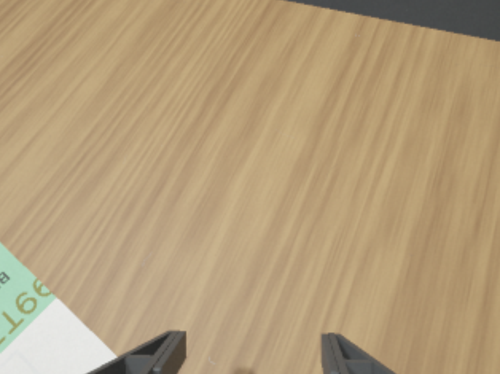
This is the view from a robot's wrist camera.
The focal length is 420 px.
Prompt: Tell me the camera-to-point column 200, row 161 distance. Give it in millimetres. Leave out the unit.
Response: 217

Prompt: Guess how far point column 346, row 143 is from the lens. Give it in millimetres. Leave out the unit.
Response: 212

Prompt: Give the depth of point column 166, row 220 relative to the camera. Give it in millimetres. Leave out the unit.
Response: 201

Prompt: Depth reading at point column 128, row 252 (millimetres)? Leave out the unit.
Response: 195

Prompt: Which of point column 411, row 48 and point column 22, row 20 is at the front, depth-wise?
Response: point column 411, row 48

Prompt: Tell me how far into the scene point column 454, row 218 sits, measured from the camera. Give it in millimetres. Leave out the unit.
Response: 184

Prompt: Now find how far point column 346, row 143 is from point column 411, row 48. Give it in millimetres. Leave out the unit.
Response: 78

